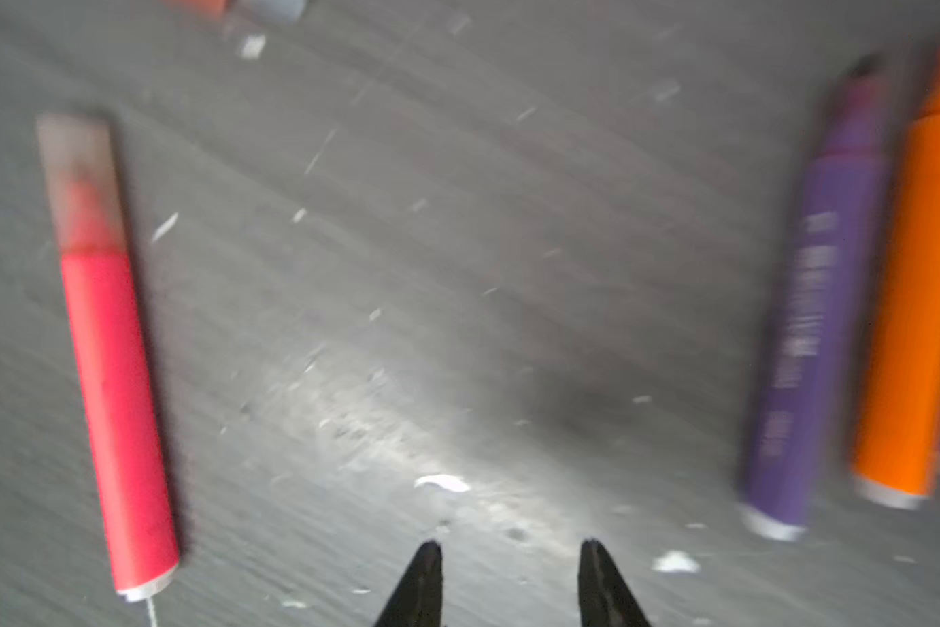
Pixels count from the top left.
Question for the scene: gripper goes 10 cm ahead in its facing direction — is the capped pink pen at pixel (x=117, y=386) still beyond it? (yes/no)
no
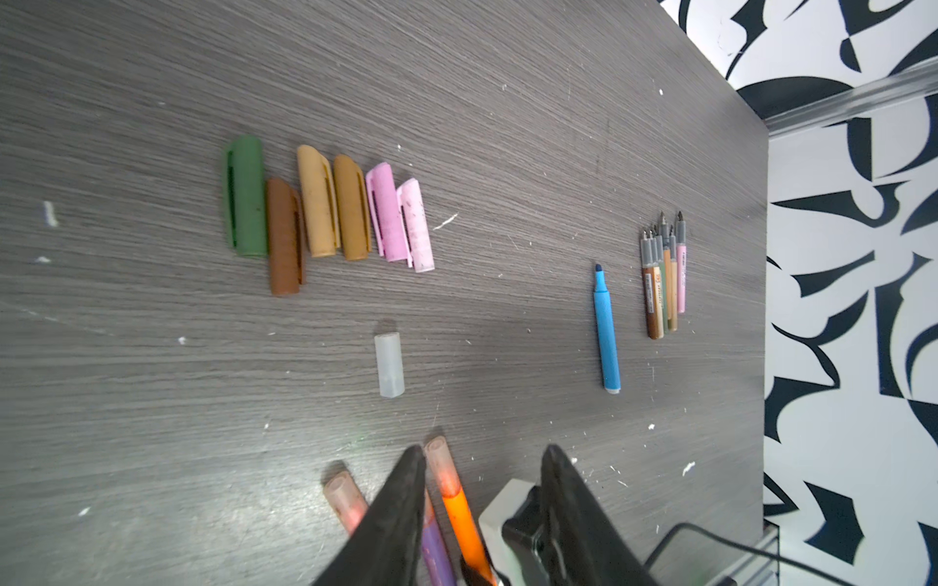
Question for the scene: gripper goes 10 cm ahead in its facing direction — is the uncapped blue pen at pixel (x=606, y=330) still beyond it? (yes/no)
yes
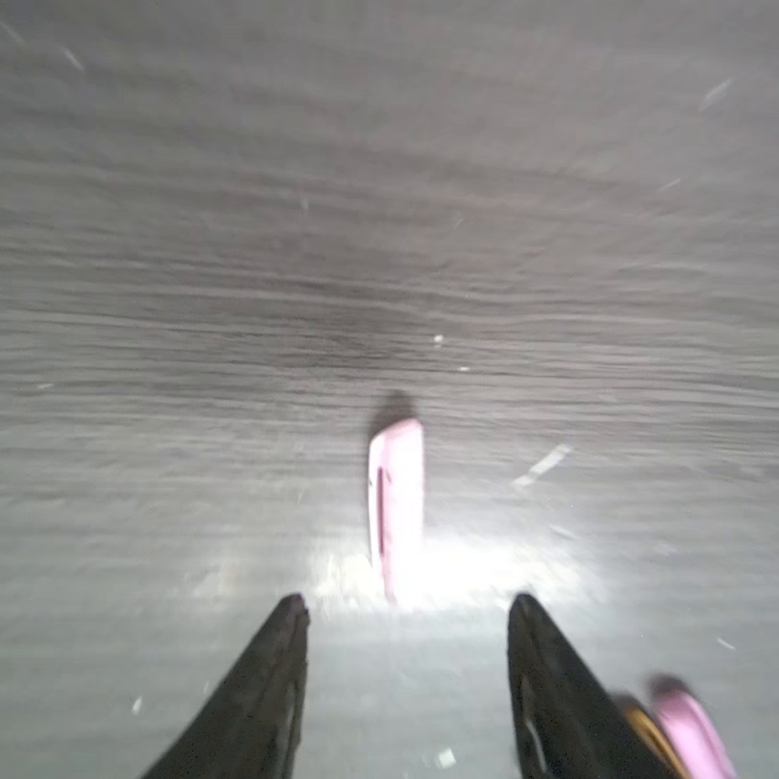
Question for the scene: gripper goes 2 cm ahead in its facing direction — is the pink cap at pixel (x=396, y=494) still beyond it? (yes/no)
yes
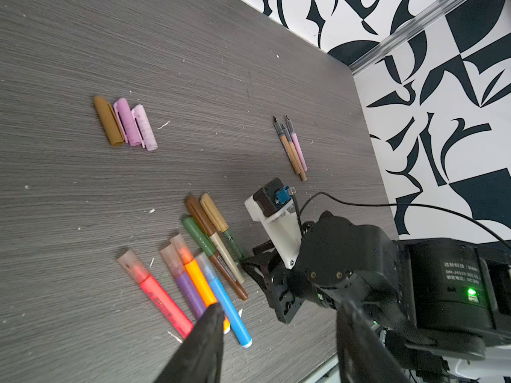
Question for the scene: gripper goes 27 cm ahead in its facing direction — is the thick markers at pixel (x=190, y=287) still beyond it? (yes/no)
no
